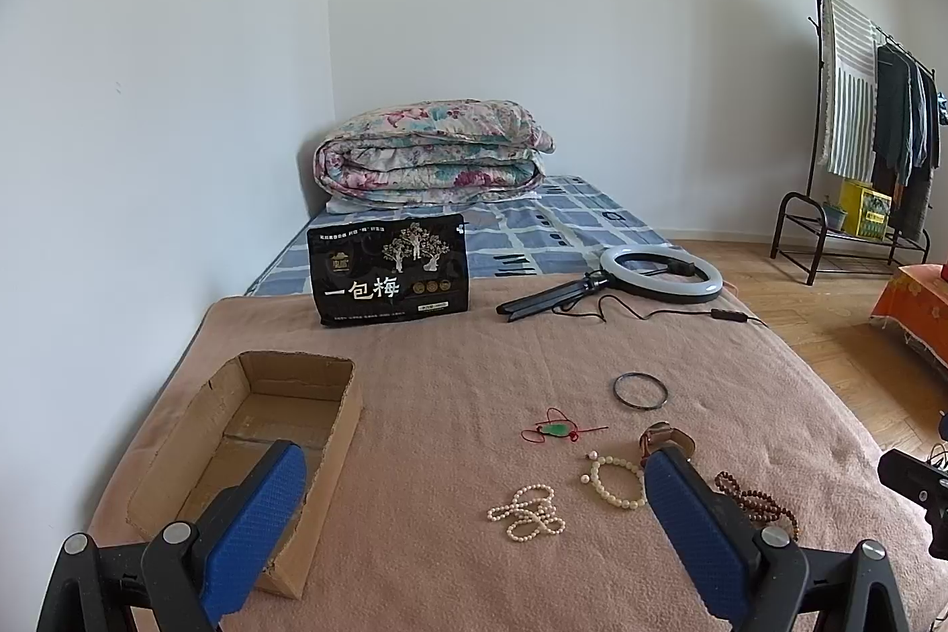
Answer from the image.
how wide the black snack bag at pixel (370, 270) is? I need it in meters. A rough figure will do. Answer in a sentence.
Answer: The width across the black snack bag at pixel (370, 270) works out to 0.15 meters.
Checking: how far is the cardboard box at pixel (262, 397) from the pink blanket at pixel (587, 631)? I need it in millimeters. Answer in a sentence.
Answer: The Euclidean distance from the cardboard box at pixel (262, 397) to the pink blanket at pixel (587, 631) measures 429 millimeters.
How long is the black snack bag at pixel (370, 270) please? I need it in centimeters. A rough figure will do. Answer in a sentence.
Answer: The overall length of the black snack bag at pixel (370, 270) works out to 23 centimeters.
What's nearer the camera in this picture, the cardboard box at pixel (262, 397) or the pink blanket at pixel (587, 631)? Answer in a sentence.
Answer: Of the cardboard box at pixel (262, 397) and the pink blanket at pixel (587, 631), the one in front from the camera's view is the pink blanket.
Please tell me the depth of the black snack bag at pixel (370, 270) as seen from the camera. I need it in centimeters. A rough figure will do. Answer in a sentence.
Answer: The z-distance from the camera to the black snack bag at pixel (370, 270) is 59 centimeters.
